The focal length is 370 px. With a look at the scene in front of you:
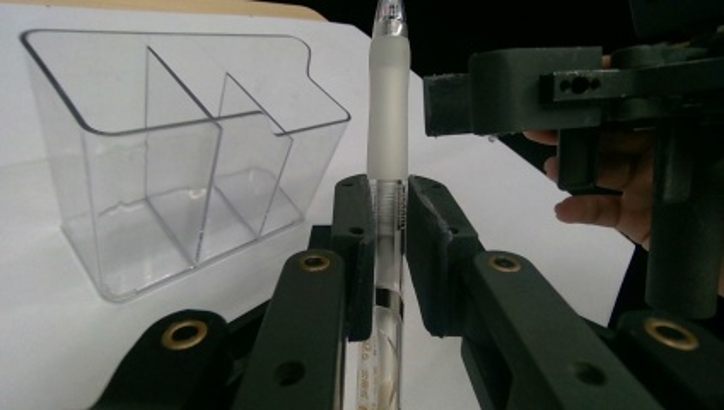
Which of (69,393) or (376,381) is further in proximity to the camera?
(69,393)

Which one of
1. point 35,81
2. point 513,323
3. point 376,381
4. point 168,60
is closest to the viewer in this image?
point 513,323

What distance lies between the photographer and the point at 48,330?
6.18 inches

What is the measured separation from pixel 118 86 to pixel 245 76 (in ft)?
0.214

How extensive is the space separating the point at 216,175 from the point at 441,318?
11.9 centimetres

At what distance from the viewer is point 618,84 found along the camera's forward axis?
10.6 centimetres

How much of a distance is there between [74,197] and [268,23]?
37.9cm

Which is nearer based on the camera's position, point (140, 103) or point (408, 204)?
point (408, 204)

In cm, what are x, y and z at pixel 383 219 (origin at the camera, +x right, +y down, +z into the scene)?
(0.6, 0.4, 9.9)

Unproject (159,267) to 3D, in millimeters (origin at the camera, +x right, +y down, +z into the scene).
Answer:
(-100, 31, 182)

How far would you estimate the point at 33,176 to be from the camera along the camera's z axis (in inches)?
7.91

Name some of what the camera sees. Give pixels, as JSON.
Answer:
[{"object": "clear-barrelled pen", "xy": [388, 171]}, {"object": "transparent three-compartment organizer", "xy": [183, 154]}]

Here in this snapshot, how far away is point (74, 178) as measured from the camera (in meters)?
0.141

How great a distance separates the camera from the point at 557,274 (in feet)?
1.111

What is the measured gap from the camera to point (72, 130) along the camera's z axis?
0.382ft

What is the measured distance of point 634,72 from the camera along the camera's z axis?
10.4 centimetres

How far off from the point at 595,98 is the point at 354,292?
90 mm

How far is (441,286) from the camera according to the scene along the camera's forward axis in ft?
0.265
